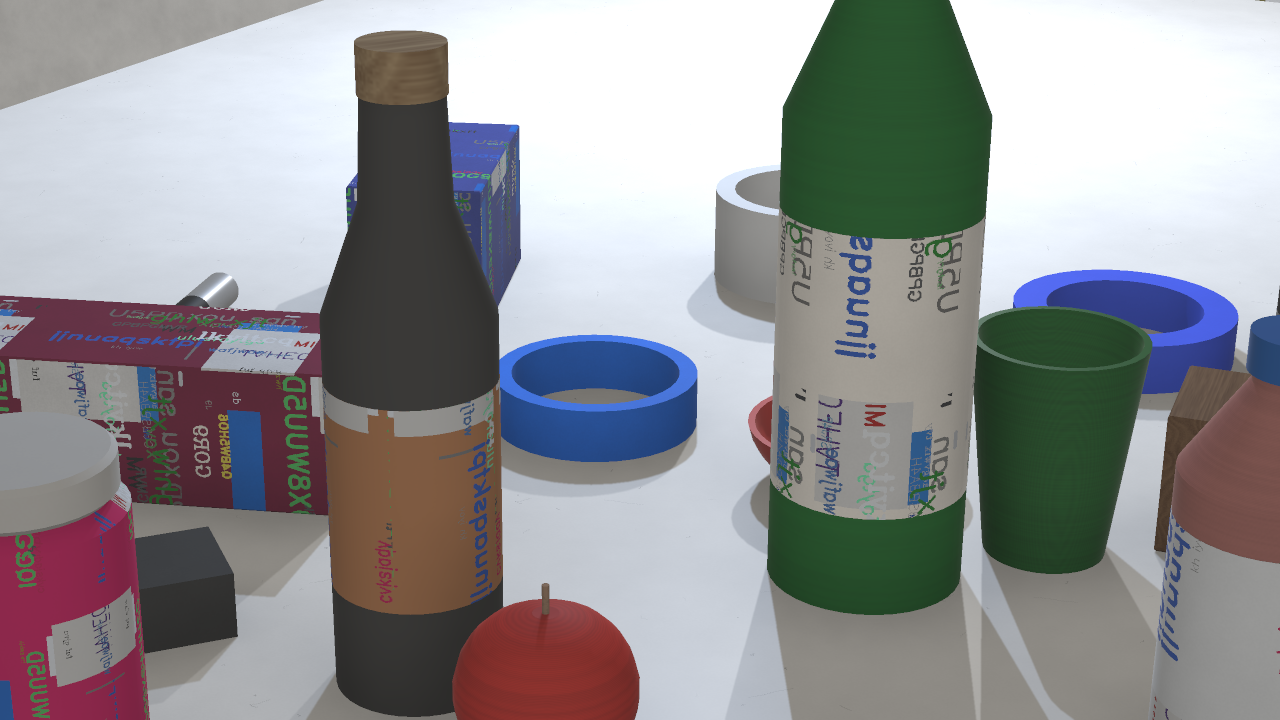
Of the cup at pixel (x=1054, y=431) and the bottle at pixel (x=409, y=398), which one is farther from the camera?
The cup
How far is the spot at pixel (x=988, y=292) from the bottle at pixel (x=409, y=398)?
522 millimeters
Estimate the distance from the camera to the spot at pixel (x=902, y=515).
827 millimeters
What's the length of the vector from the spot at pixel (x=902, y=515) to the cup at pixel (x=1054, y=431)?
69 millimeters
